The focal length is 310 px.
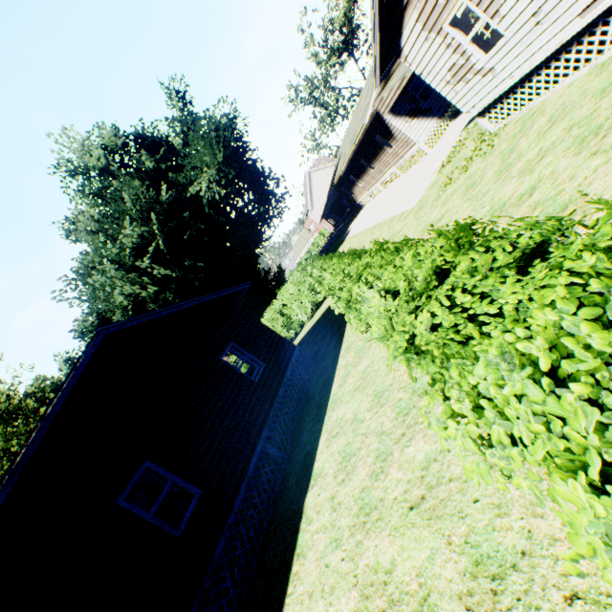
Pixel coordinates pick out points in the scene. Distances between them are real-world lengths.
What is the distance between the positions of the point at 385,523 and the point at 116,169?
3582 centimetres

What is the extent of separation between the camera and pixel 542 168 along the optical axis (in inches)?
260

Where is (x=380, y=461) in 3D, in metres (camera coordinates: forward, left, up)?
(5.53, -1.34, -2.81)

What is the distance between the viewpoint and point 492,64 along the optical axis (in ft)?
28.7

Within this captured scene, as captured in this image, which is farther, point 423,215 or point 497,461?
point 423,215

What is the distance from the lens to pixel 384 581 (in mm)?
3971

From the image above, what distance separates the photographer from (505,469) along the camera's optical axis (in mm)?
1357

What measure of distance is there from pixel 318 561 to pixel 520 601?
3680 millimetres

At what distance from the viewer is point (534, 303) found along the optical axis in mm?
1587

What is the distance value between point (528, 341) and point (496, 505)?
3.17m

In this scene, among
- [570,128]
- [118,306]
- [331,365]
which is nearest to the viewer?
[570,128]

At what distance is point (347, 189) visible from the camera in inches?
1404

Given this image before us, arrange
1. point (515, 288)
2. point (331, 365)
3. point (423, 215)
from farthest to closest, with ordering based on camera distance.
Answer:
point (423, 215) > point (331, 365) > point (515, 288)

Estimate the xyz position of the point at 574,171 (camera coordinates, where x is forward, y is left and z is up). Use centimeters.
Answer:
(559, -490, 246)

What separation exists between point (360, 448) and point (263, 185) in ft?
104

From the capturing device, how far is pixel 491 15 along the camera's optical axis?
7.64m

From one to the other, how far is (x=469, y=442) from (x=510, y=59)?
11.1 meters

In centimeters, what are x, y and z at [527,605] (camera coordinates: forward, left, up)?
(262, -189, -257)

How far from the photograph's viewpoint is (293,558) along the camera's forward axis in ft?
20.0

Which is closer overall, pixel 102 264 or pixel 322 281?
pixel 322 281

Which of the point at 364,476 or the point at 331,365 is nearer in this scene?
the point at 364,476

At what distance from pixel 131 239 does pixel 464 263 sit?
85.6 ft

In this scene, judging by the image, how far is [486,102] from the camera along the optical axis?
9875 mm
